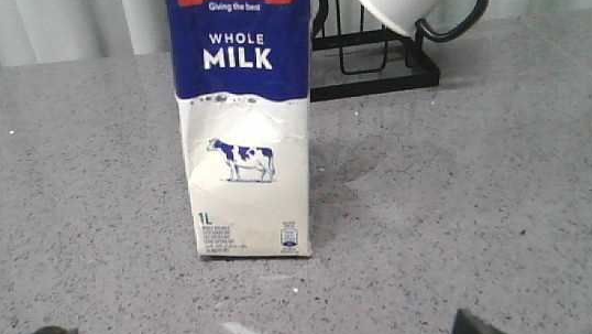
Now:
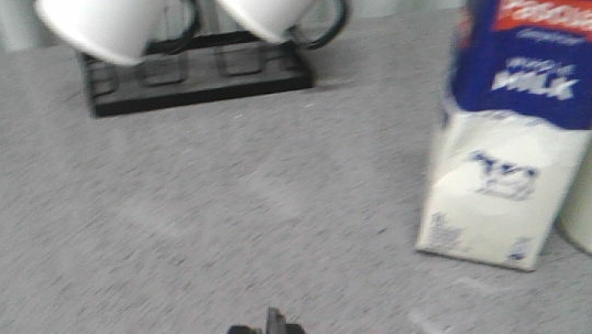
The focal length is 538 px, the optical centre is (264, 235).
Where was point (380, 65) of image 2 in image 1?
[512, 64]
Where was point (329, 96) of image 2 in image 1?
[456, 94]
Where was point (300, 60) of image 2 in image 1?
[425, 57]
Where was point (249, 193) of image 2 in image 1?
[369, 188]
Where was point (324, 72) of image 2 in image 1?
[450, 70]
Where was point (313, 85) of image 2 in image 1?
[438, 83]
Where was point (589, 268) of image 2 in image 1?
out of view
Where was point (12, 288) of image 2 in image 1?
[133, 268]
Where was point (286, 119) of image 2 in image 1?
[408, 116]
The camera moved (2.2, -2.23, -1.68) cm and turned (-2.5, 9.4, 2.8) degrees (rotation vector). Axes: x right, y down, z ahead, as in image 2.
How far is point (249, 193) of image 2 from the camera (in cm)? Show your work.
Match in image 1: (369, 188)
Lens distortion: small
Corrected for the turn = (369, 188) rotated by (2.5, -9.4, -2.8) degrees = (277, 162)
Shift in y = 162 - 193 = -31 px
Pixels from centre = 162 - 235 = -73 px
Depth = (focal length × move down - pixels from centre × move ahead) / shift = (538 × (-2.23) - (-73) × (-1.68)) / (-31) = (-1199.74 - 122.64) / (-31) = -1322.38 / (-31) = 42.7 cm
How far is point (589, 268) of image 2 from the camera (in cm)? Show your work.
Match in image 1: out of view, so can't triangulate
Estimated depth ≈ 35.9 cm
